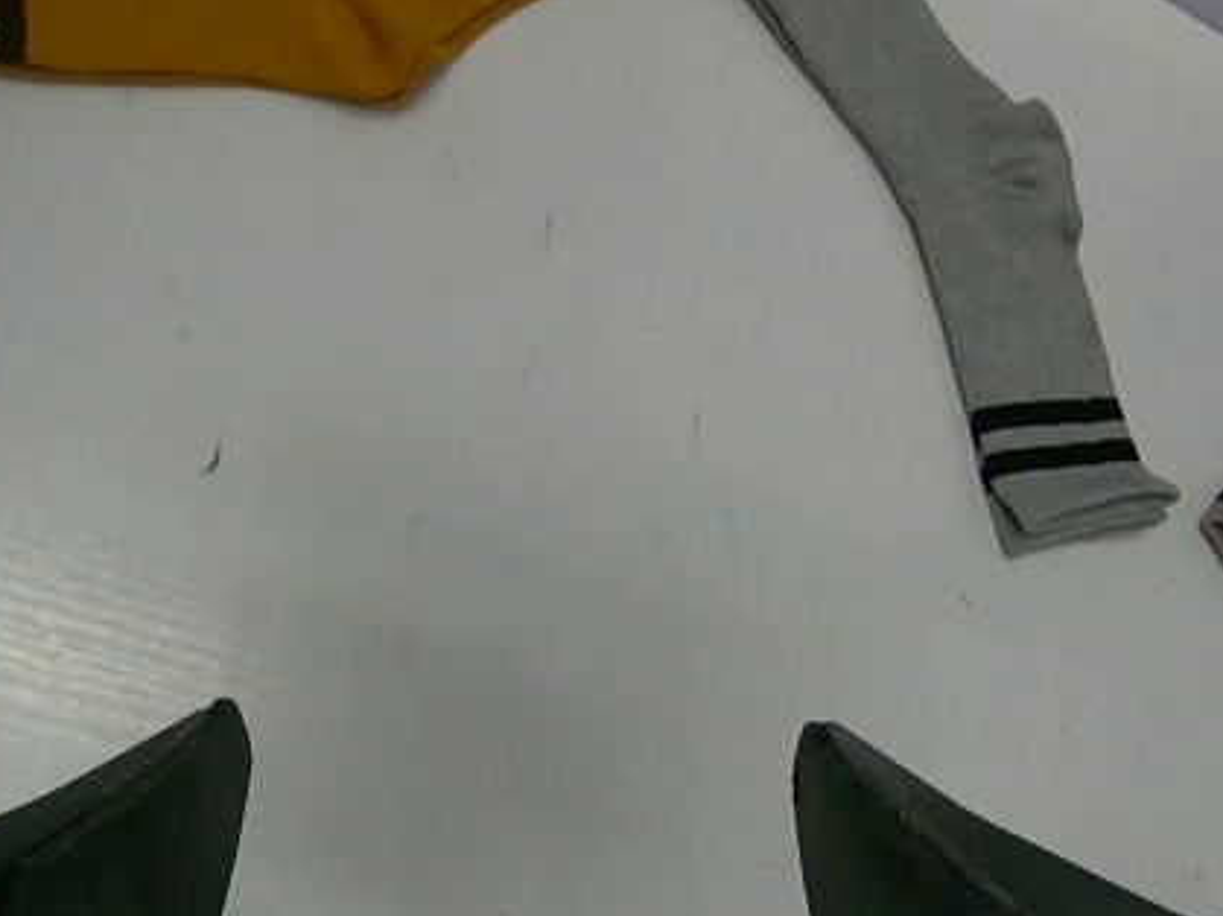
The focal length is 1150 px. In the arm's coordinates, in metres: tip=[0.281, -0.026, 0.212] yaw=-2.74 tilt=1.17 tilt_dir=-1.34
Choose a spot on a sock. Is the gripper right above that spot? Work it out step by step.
Sock: at (973, 161)
Where the gripper would land: (289, 831)
Offset right in the picture ~ 0.254 m
Offset up in the picture ~ 0.281 m
Picture right, in the arm's axes = (cos(yaw), sin(yaw)) = (cos(-2.74), sin(-2.74)) = (-0.920, -0.391)
Picture up, in the arm's axes = (-sin(yaw), cos(yaw)) = (0.391, -0.920)
Move = offset right * picture right + offset up * picture up = 0.254 * (-0.920, -0.391) + 0.281 * (0.391, -0.920) = (-0.124, -0.358) m
Goal = tip + move = (0.281, -0.026) + (-0.124, -0.358) = (0.157, -0.384) m
Distance to move = sqrt((-0.124)**2 + (-0.358)**2) = 0.379 m
Lined up (within 0.02 m)? 0.379 >= 0.02, so no
